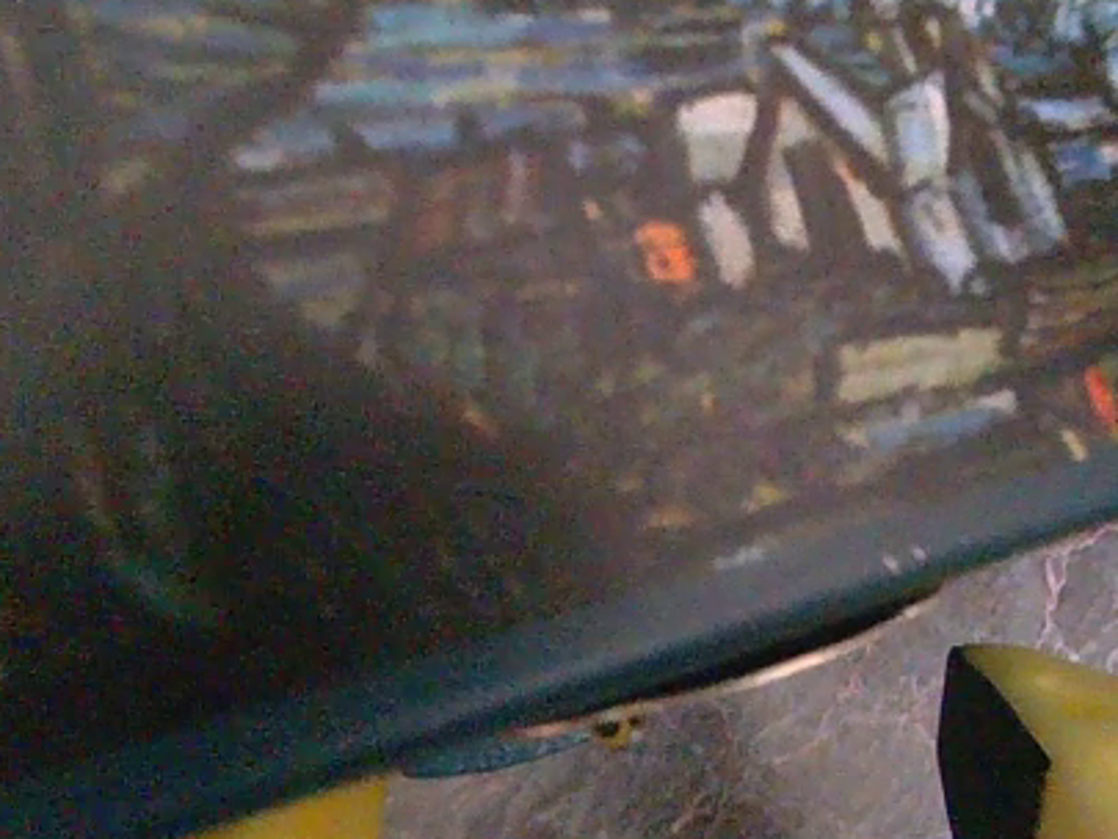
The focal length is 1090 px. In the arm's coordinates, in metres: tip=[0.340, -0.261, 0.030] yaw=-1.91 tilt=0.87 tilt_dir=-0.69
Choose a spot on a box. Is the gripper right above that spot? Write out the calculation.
Box: pixel (826, 191)
Where the gripper would land: (604, 705)
Offset right in the picture ≈ -0.014 m (as if seen from straight overhead; perspective puts the point's pixel right of the landing spot)
Offset up in the picture ≈ 0.021 m
Picture right, in the arm's axes = (cos(yaw), sin(yaw)) = (cos(-1.91), sin(-1.91)) = (-0.333, -0.943)
Picture up, in the arm's axes = (-sin(yaw), cos(yaw)) = (0.943, -0.333)
Move = offset right × picture right + offset up × picture up = -0.014 × (-0.333, -0.943) + 0.021 × (0.943, -0.333) = (0.024, 0.006) m
New position = tip + move = (0.340, -0.261) + (0.024, 0.006) = (0.364, -0.255) m
Length of the move = √(0.024² + 0.006²) = 0.025 m
Lined up (within 0.02 m)? 0.025 ≥ 0.02, so no
